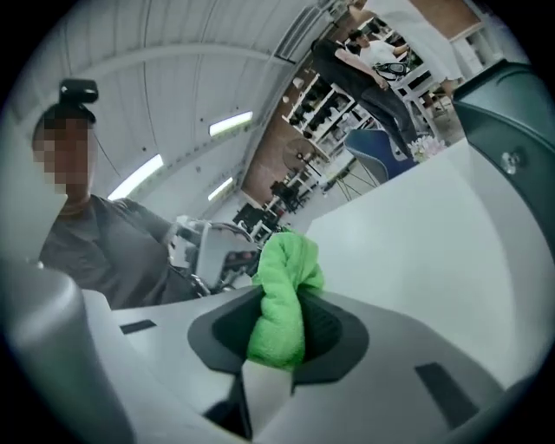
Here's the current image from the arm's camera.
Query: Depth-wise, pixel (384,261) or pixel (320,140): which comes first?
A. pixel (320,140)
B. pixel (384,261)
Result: B.
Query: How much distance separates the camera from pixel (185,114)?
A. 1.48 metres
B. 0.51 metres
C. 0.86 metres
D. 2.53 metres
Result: A.
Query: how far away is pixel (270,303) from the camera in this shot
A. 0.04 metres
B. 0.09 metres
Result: B.
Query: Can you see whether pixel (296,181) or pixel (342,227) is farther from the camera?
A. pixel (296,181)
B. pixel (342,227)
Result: A.
